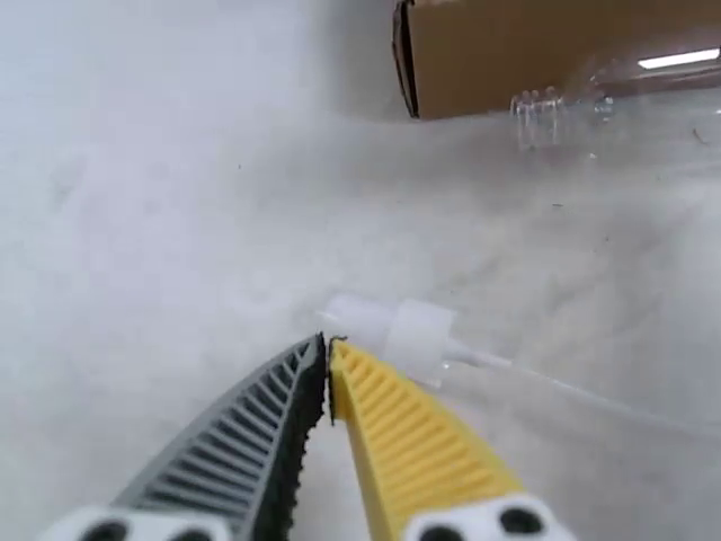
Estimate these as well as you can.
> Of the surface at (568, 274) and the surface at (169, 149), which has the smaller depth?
the surface at (568, 274)
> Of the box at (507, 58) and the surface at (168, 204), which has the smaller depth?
the box at (507, 58)
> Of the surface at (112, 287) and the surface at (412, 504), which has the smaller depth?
the surface at (412, 504)
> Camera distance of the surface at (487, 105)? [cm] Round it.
19 cm
